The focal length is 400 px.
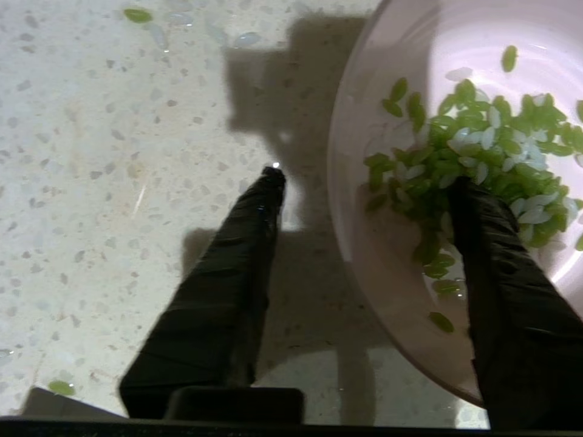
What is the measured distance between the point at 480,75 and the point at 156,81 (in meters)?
0.119

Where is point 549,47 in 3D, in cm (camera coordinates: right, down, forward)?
(9.5, -6.3, 14.0)

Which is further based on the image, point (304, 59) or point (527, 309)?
point (304, 59)

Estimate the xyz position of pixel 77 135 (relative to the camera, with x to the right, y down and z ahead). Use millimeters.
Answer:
(-77, -30, 151)

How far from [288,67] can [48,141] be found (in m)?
0.090

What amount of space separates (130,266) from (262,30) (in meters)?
0.100

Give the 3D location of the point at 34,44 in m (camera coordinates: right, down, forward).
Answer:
(-0.090, -0.062, 0.149)

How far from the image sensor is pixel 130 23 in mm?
149

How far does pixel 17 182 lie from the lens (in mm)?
151

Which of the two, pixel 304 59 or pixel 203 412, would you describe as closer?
pixel 203 412

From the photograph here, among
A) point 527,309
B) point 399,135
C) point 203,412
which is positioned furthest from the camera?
point 399,135

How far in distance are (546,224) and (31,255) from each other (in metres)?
0.194

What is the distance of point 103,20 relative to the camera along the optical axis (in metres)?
0.149

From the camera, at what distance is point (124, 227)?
15.3cm

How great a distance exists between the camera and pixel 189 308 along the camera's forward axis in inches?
3.44

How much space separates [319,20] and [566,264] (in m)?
0.136

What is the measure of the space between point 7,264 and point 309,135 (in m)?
0.119

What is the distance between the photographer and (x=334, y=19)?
14.9 cm

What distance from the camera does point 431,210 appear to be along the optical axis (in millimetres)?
143

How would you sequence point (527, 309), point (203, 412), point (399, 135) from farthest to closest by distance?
1. point (399, 135)
2. point (527, 309)
3. point (203, 412)

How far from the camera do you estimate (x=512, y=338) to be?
0.083 meters

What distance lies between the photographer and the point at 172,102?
15.1 cm

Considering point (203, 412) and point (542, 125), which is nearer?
point (203, 412)
